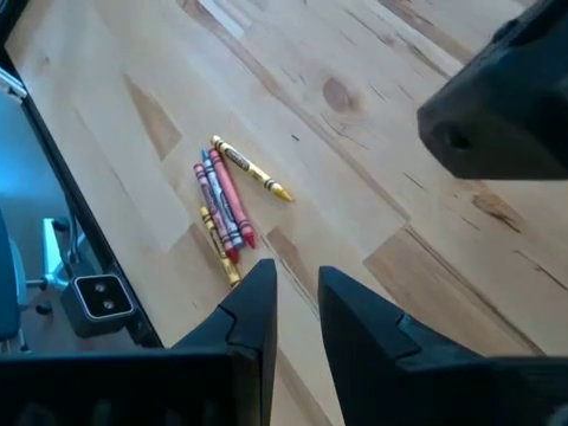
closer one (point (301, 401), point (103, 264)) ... Point (301, 401)
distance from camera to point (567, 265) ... 21.1 centimeters
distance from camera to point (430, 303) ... 23.9 centimeters
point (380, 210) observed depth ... 25.9 centimeters
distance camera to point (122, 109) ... 38.6 centimeters
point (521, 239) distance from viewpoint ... 22.1 centimeters
